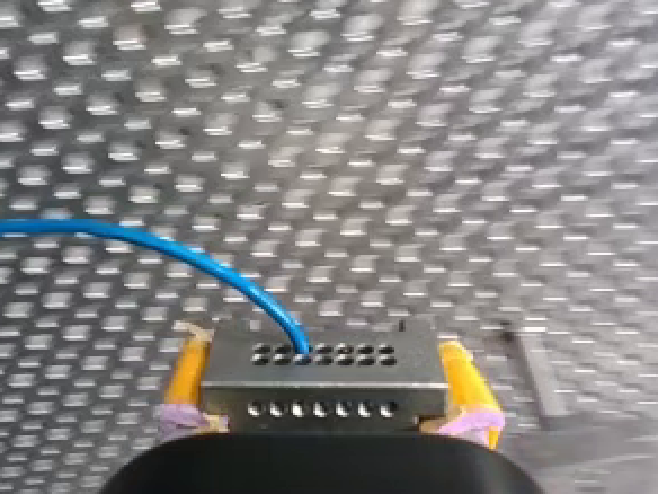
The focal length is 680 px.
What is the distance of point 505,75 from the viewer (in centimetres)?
25.6

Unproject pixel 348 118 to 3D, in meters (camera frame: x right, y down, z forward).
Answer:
(0.007, -0.050, 0.264)

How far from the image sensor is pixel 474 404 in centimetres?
12.7

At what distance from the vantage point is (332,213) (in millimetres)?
287

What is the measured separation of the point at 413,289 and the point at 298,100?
10.4cm

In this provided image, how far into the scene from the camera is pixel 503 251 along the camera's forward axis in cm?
29.8

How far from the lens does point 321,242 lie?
29.5cm

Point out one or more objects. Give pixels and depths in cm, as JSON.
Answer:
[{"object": "connector", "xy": [323, 377], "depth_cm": 12.2}]

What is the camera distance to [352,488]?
0.085m

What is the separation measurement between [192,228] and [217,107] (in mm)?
56

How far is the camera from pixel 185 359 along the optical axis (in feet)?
0.439

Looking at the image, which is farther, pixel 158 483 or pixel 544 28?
pixel 544 28

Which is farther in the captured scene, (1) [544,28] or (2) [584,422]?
(2) [584,422]

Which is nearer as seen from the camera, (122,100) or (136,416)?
(122,100)

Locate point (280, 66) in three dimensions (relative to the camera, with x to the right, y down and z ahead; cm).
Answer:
(-1.8, -6.7, 25.3)

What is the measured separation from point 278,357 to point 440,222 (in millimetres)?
174

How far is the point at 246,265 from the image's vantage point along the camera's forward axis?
30.1 cm

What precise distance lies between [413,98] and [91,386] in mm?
213
